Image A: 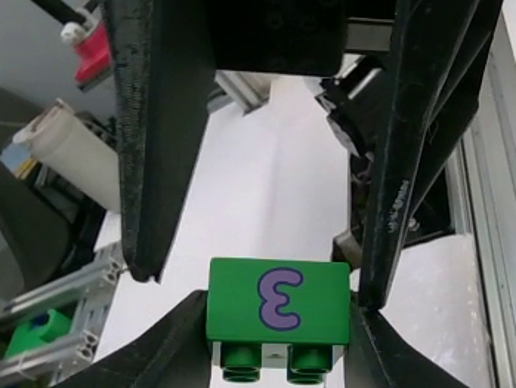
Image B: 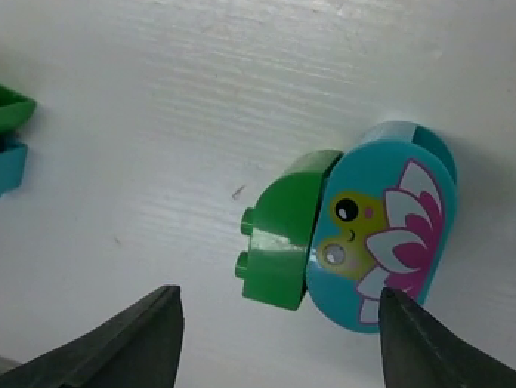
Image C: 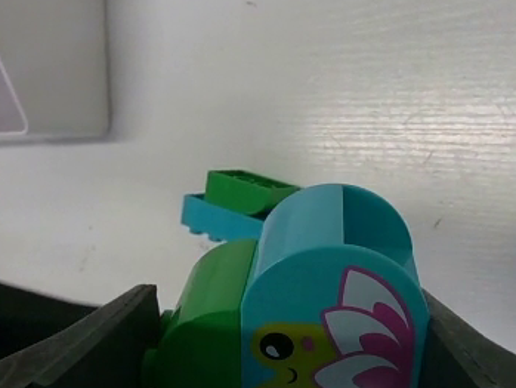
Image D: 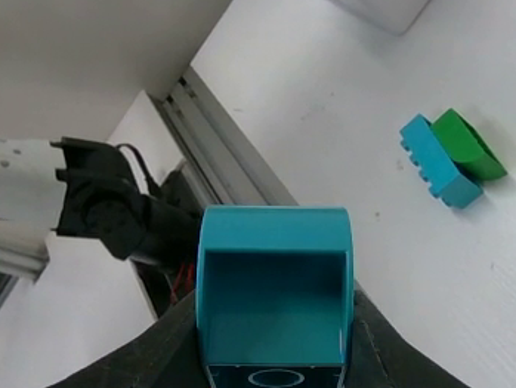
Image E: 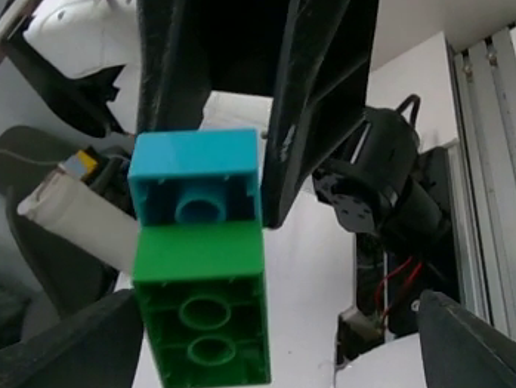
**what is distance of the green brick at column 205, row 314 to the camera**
Approximately 0.150 m.

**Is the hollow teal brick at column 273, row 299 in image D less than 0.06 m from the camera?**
no

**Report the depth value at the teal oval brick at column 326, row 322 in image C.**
0.114 m.

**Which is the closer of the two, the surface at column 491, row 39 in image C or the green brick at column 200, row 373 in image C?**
Pretty sure it's the green brick at column 200, row 373 in image C.

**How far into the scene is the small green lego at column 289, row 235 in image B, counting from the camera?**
Depth: 0.179 m.

